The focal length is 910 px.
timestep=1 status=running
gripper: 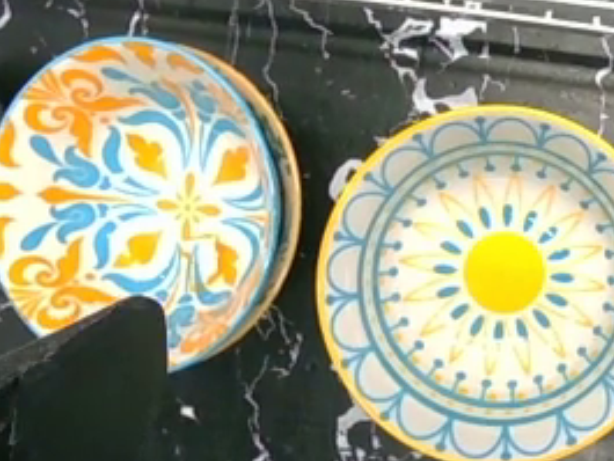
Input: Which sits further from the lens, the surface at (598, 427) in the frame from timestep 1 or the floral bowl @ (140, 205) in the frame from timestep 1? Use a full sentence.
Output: Between the floral bowl @ (140, 205) in the frame from timestep 1 and the surface at (598, 427) in the frame from timestep 1, the object deeper in the scene is the floral bowl @ (140, 205) in the frame from timestep 1.
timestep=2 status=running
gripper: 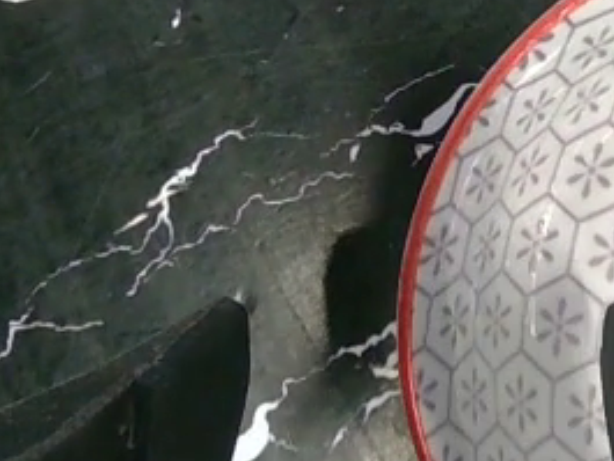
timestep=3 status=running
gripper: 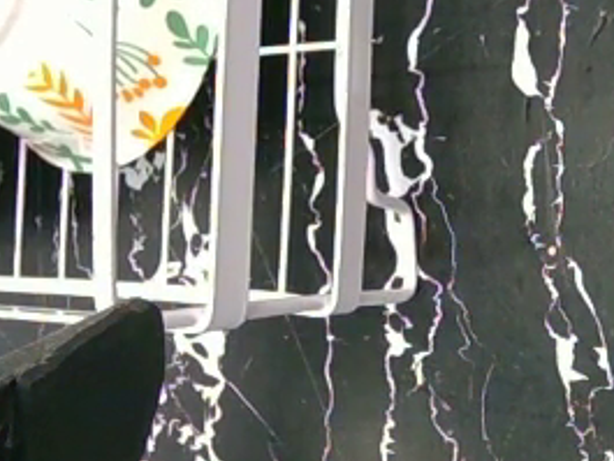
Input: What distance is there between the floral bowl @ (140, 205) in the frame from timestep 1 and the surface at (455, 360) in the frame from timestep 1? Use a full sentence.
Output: The distance separating the floral bowl @ (140, 205) in the frame from timestep 1 and the surface at (455, 360) in the frame from timestep 1 is roughly 14.5 centimeters.
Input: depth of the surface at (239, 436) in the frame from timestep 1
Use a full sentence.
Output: From where the picture was taken, the surface at (239, 436) in the frame from timestep 1 is about 40.6 centimeters away.
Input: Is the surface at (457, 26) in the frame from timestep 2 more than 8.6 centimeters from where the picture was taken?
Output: yes
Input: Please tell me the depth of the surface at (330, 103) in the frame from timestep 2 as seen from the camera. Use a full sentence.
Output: From where the picture was taken, the surface at (330, 103) in the frame from timestep 2 is about 18.5 centimeters away.
